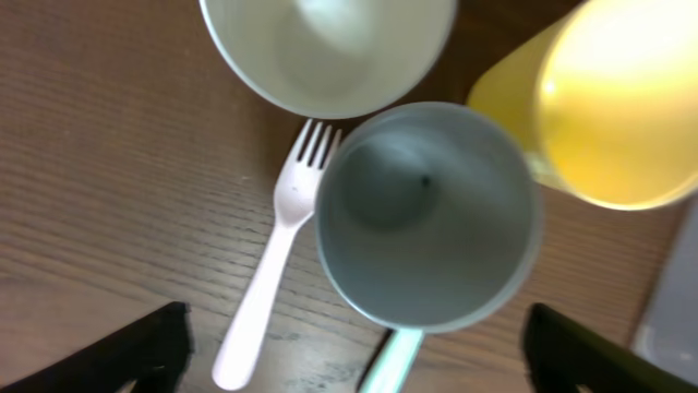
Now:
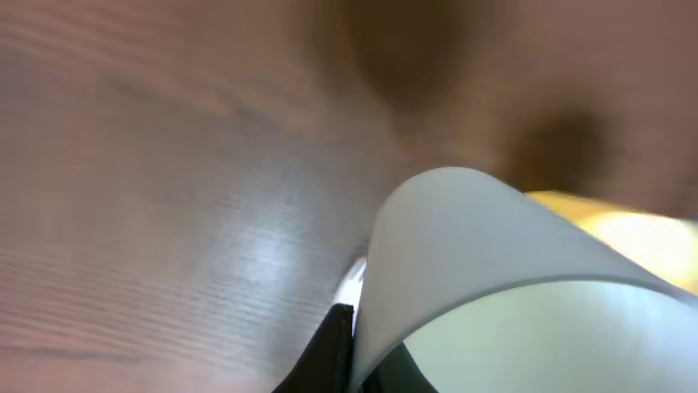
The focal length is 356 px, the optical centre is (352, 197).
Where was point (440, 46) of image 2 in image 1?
out of view
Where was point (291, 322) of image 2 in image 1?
[215, 231]
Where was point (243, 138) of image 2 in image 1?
out of view
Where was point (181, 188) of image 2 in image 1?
[68, 34]
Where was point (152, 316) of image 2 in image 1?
[24, 215]
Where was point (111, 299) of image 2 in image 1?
out of view
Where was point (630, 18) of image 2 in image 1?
out of view
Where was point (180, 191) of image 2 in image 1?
[66, 39]
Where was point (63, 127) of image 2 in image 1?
out of view
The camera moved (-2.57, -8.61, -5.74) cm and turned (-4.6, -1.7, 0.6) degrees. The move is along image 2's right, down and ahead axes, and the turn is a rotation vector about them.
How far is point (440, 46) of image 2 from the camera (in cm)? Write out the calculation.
In image 1: out of view, so can't triangulate
Estimated depth: about 21.7 cm
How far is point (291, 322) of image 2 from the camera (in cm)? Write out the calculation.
In image 1: (215, 231)
Lens distortion: small
With the camera's turn undone = (215, 231) rotated by (4.6, 1.7, -0.6) degrees = (228, 203)
Disparity in y = 203 - 322 = -119 px
Pixels from centre = 203 - 197 = 6 px
Depth = (focal length * move down - pixels from centre * move ahead) / disparity = (356 * (-8.61) - 6 * (-5.74)) / (-119) = (-3065.16 - (-34.44)) / (-119) = -3030.72 / (-119) = 25.5 cm
